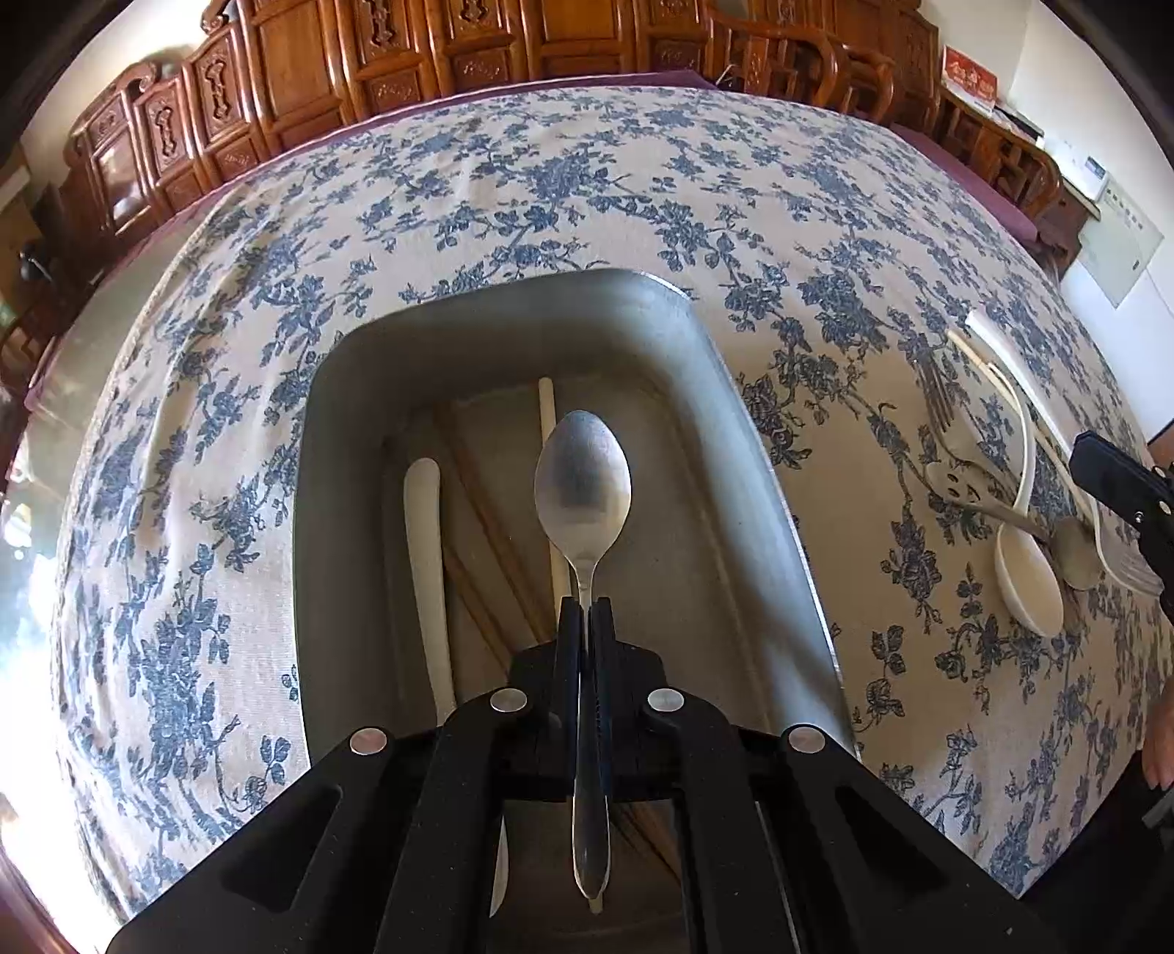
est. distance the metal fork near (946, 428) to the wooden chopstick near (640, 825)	22.0 cm
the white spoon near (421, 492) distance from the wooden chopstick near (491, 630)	5.3 cm
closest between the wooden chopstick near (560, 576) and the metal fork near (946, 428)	the wooden chopstick
